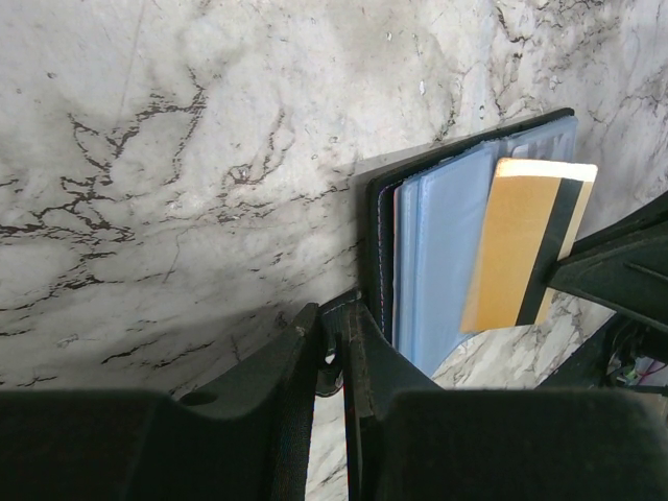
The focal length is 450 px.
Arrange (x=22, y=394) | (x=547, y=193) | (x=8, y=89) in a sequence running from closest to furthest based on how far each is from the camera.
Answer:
(x=22, y=394)
(x=8, y=89)
(x=547, y=193)

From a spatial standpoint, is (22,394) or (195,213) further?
(195,213)

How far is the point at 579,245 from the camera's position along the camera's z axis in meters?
0.216

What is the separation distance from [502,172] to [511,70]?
0.046 m

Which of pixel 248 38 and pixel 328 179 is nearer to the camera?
pixel 248 38

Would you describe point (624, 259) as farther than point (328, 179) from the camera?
Yes

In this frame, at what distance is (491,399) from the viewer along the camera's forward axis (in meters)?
0.033

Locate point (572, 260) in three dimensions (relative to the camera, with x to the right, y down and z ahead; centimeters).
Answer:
(11.5, 0.5, 21.2)

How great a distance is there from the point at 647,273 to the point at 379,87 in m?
0.164

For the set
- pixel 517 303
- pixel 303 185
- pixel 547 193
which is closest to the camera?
pixel 303 185

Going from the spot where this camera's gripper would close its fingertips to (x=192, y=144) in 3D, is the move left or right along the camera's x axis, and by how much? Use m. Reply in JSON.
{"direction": "left", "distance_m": 0.035}

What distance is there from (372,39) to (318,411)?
134mm

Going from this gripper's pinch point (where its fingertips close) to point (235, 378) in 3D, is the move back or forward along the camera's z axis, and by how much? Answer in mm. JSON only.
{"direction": "back", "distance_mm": 64}

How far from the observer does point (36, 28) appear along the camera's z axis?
0.089m

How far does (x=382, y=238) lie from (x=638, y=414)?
0.123m

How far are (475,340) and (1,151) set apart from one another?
219 millimetres

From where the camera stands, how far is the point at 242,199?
0.418ft

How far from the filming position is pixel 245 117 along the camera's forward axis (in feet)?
0.398

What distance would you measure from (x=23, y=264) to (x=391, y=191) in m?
0.103

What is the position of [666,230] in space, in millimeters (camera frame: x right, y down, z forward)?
(153, -9, 200)

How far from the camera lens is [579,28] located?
220 millimetres

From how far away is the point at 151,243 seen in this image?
0.115 m

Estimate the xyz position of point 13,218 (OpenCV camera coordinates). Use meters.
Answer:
(-0.066, -0.007, 0.095)

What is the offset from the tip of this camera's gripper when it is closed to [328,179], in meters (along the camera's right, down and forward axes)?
(-0.001, -0.043, -0.004)

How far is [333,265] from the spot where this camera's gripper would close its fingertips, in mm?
17

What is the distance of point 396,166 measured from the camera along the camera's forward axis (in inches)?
6.44

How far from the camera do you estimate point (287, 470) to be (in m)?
0.074
